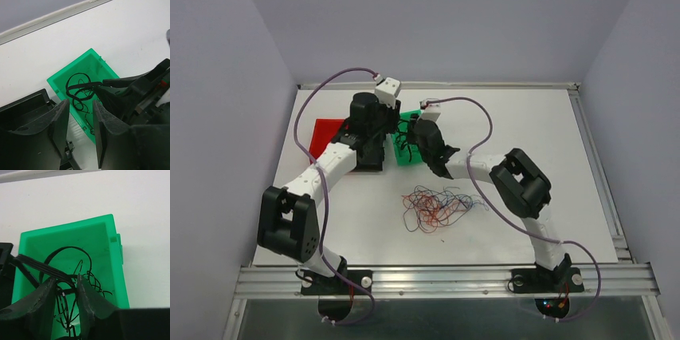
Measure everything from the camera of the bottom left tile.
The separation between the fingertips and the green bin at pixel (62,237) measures 8.0 cm.
